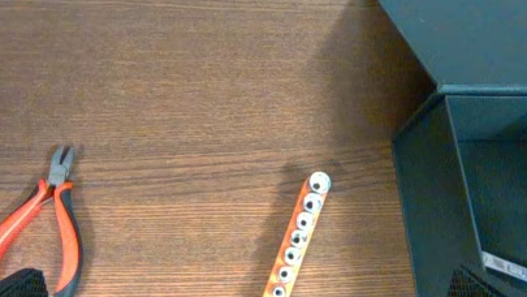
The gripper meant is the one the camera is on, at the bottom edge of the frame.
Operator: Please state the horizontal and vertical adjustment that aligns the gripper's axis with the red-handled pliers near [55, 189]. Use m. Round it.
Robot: It's 0.14 meters to the left and 0.09 meters down in the gripper's frame.
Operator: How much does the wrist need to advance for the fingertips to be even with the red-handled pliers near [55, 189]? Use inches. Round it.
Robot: I'd say 7 inches.
